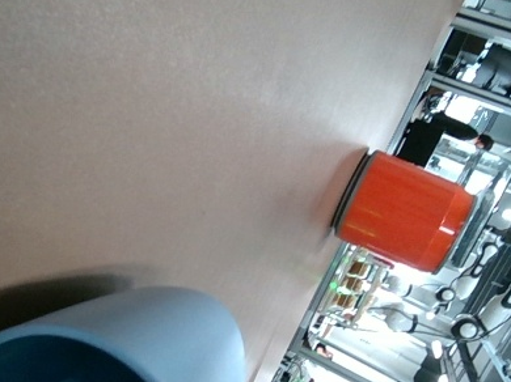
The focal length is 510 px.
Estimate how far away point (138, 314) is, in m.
0.152
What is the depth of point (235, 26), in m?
0.202
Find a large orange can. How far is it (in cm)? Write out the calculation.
Position in the image: (401, 212)
Opposite edges: (383, 256), (423, 168)
Apparent size = √((423 - 383)² + (256 - 168)²) = 97 px
Physical size ≈ 17.3 cm
Depth = focal length · physical size / apparent size = 510 · 17.3 / 97 = 91.0 cm
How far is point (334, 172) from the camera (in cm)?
68.3
